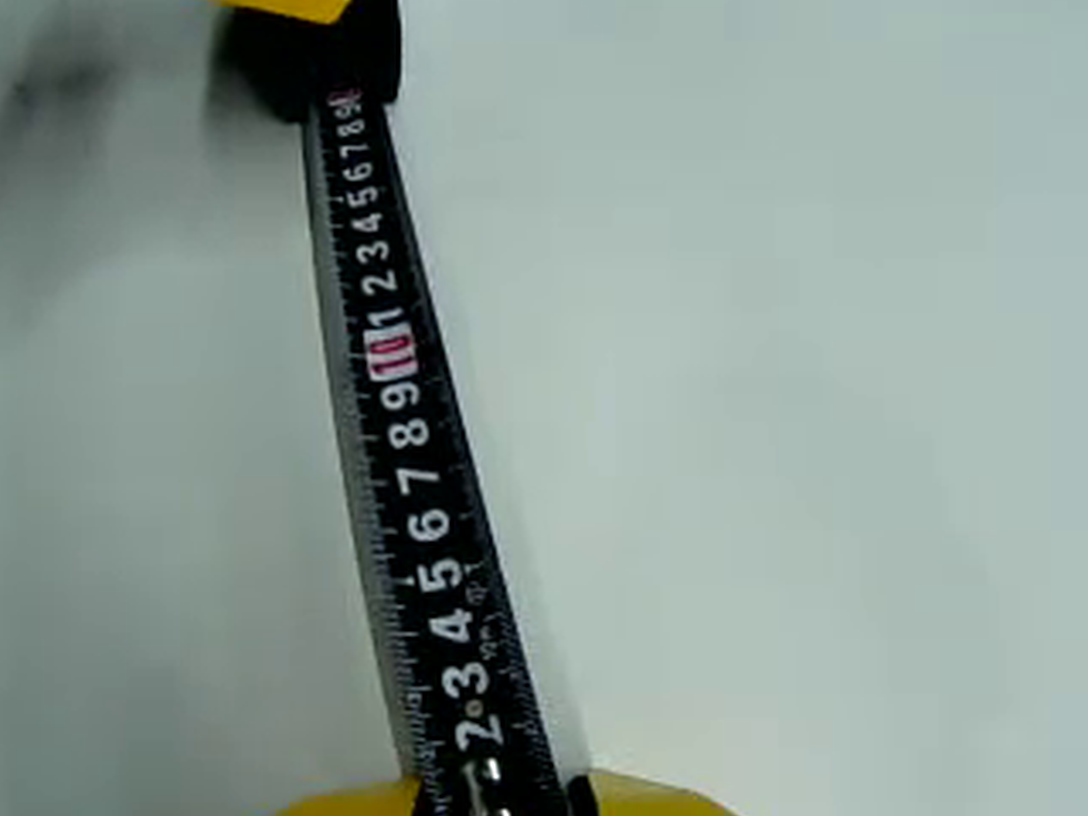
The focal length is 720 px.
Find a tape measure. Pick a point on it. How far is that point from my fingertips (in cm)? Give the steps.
Where the fingertips would meet: at (498, 770), depth ≈ 12.5 cm
Tape measure: at (440, 610), depth ≈ 12.8 cm
Ahead = object depth − fingertip depth = 12.8 − 12.5 = 0.3 cm
Right of the fingertips ≈ -1.1 cm
Down from the fingertips ≈ -3.1 cm
Straight-line distance = √(ahead² + right² + down²) = √(0.3² + (-1.1)² + (-3.1)²) = 3.3 cm
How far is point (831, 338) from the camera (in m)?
0.168
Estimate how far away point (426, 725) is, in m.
0.119
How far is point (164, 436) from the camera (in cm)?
15.9
